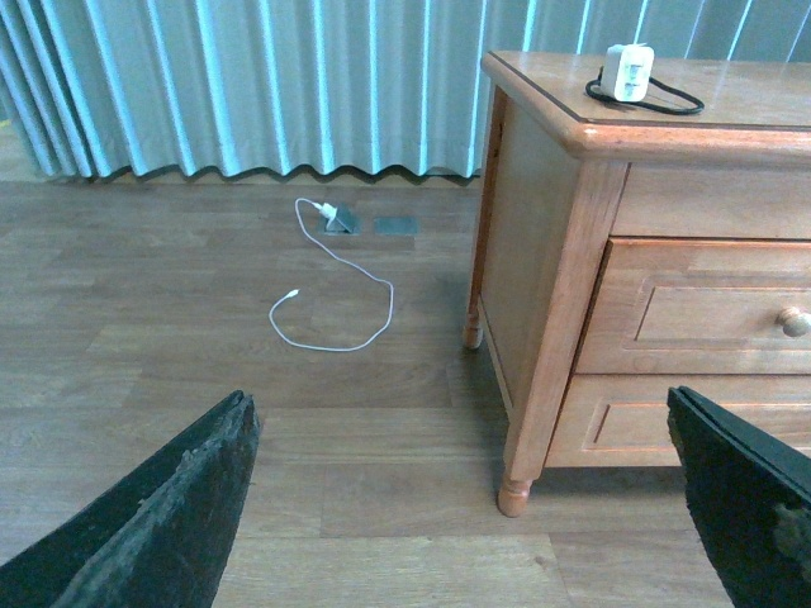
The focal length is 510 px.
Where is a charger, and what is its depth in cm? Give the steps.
Position in the image: (627, 72)
Opposite edges: (604, 67), (649, 77)
Span in the image = √((649 - 604)² + (77 - 67)²) = 46 px
True span ≈ 3.5 cm
Distance = focal length · true span / span in the image = 510 · 3.5 / 46 = 38.8 cm
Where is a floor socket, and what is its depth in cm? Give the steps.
Position in the image: (395, 224)
Opposite edges: (374, 226), (417, 226)
Span in the image = 417 - 374 = 43 px
True span ≈ 12.5 cm
Distance = focal length · true span / span in the image = 510 · 12.5 / 43 = 148.3 cm
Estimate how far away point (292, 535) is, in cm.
64.7
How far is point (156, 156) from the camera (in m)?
1.68
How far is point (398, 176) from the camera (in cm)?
183.3
